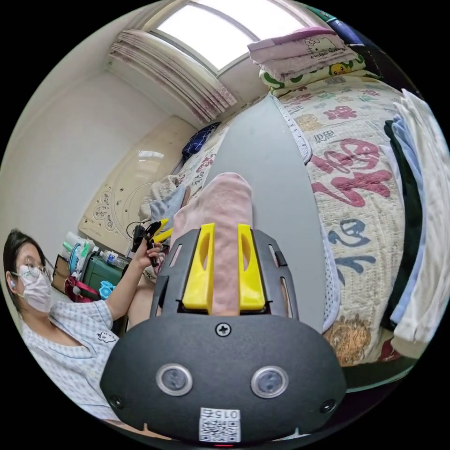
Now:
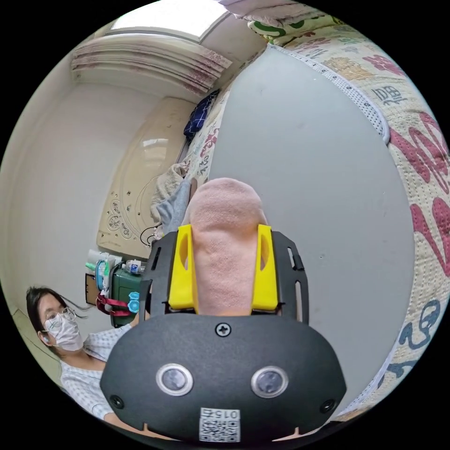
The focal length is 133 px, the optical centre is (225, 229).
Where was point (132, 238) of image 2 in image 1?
[114, 231]
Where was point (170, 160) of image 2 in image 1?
[162, 173]
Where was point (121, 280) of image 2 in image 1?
[96, 266]
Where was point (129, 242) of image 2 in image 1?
[110, 234]
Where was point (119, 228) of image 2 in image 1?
[104, 219]
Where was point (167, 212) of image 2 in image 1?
[159, 209]
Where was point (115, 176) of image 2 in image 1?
[113, 171]
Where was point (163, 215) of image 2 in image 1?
[154, 212]
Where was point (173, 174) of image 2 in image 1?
[169, 182]
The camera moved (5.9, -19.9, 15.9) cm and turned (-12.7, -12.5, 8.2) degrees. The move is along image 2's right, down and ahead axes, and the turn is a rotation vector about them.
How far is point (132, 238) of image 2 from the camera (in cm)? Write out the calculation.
Same point in image 1: (114, 231)
Lens distortion: too large to triangulate
Estimated depth ≈ 122.8 cm
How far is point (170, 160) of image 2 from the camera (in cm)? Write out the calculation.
Same point in image 1: (162, 173)
Lens distortion: too large to triangulate
Estimated depth ≈ 141.7 cm
